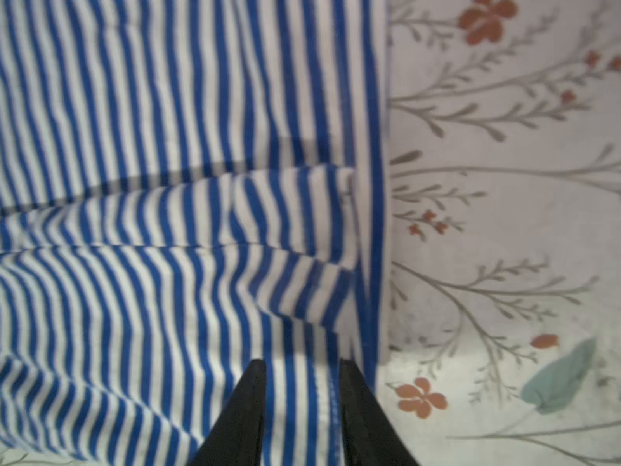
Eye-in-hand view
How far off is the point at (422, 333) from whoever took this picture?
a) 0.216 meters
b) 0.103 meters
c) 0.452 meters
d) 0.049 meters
b

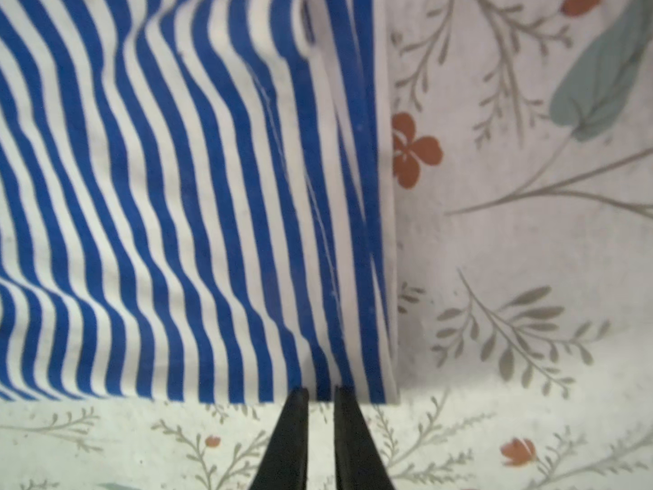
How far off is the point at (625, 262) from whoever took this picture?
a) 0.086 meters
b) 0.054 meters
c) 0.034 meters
a

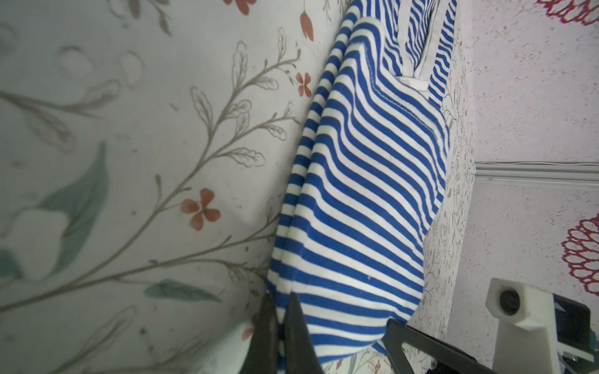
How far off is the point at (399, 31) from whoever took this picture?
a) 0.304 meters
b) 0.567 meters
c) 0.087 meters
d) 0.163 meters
d

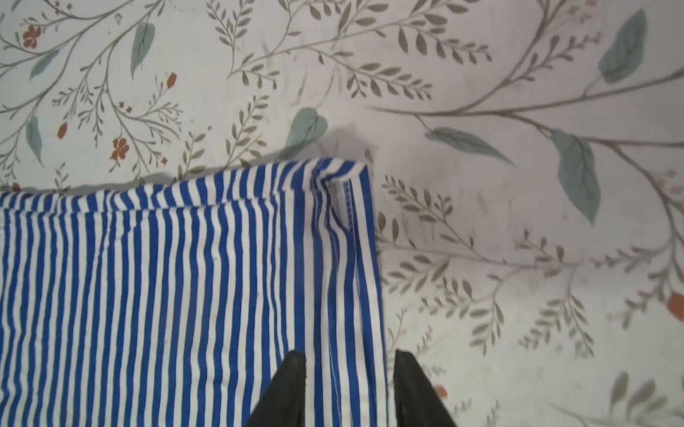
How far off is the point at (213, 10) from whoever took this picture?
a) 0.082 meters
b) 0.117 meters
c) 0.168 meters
c

